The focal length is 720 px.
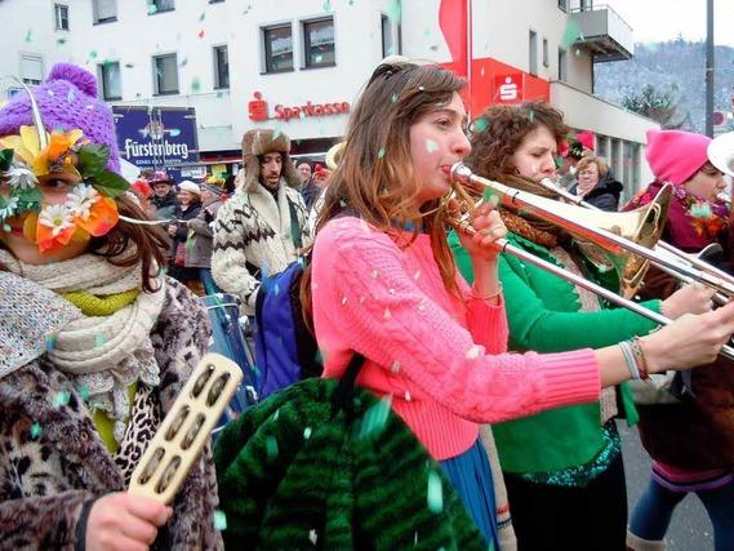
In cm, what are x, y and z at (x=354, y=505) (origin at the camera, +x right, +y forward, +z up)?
(-3, 140, -45)

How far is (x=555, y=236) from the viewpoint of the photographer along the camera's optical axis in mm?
2271

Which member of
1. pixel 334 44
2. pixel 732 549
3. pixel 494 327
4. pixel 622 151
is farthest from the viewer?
pixel 622 151

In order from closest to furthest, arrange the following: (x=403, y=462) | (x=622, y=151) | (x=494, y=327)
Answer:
1. (x=403, y=462)
2. (x=494, y=327)
3. (x=622, y=151)

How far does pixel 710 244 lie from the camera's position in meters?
2.87

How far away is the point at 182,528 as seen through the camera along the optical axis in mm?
1471

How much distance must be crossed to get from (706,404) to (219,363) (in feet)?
7.15

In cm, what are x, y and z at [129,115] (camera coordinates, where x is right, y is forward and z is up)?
(-450, 1378, 304)

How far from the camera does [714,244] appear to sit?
2.66 meters

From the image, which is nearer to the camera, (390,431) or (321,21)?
(390,431)

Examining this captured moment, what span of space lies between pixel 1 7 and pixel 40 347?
2621 centimetres

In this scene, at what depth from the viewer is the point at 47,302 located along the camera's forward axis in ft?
4.60

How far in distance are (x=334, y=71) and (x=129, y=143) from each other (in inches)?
270

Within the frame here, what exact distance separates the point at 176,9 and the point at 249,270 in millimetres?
19239

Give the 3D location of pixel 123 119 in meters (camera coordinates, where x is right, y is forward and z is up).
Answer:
(-4.51, 13.45, 2.89)

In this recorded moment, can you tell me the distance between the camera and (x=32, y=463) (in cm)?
134

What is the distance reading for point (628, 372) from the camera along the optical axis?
4.77 ft

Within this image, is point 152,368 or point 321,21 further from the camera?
point 321,21

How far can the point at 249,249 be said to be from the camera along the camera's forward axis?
4.87 meters

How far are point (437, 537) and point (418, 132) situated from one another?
0.88 m

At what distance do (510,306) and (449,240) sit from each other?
27 centimetres

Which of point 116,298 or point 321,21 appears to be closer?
point 116,298

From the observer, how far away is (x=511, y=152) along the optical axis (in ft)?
7.77
